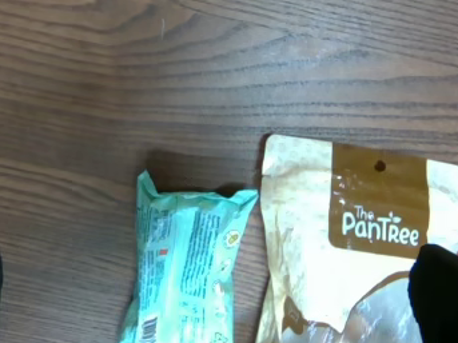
So how far away from us is the teal packet in this picture? 26.7 cm
what's the side-to-side gap from the fingers to the teal packet 0.7 cm left
depth from camera for the PanTree pouch at (358, 203) 27.4 cm
I need to center on the PanTree pouch at (358, 203). Shift left or right? right
